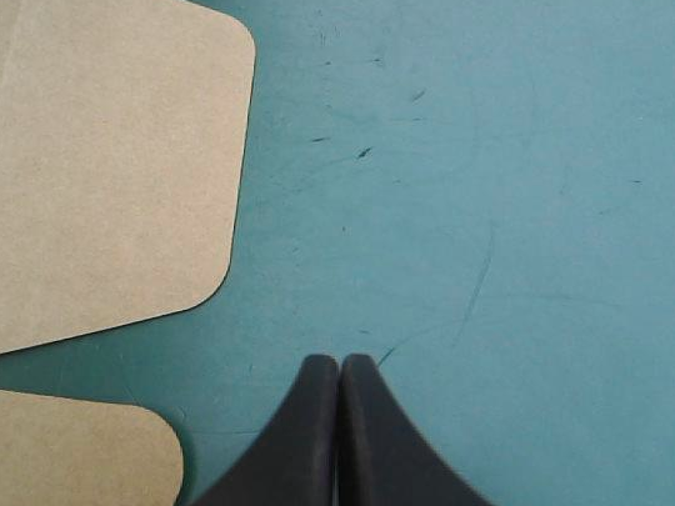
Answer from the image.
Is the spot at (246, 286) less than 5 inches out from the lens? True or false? False.
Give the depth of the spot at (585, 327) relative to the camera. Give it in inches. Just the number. 8.3
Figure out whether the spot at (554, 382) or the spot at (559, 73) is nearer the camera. spot at (554, 382)
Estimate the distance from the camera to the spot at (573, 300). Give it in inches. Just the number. 8.4
